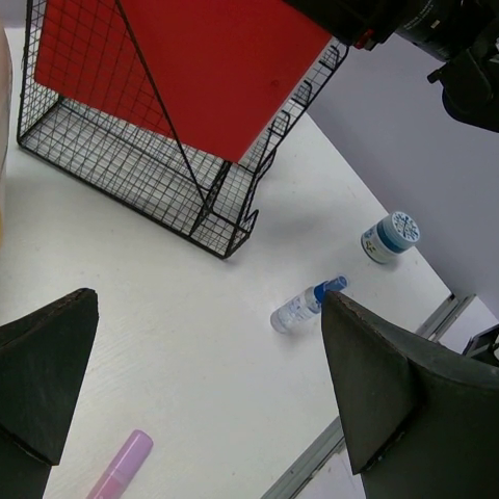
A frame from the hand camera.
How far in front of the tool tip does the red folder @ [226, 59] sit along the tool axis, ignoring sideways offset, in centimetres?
31.4 centimetres forward.
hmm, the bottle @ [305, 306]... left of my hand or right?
My answer: right.
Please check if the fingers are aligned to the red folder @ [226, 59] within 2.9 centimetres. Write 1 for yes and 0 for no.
0
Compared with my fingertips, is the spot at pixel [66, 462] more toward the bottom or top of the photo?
The spot at pixel [66, 462] is closer to the bottom edge than the fingertips.
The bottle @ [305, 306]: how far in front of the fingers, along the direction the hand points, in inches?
Still 7.0 inches.
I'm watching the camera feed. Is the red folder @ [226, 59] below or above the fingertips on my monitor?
In the image, the red folder @ [226, 59] is above the fingertips.
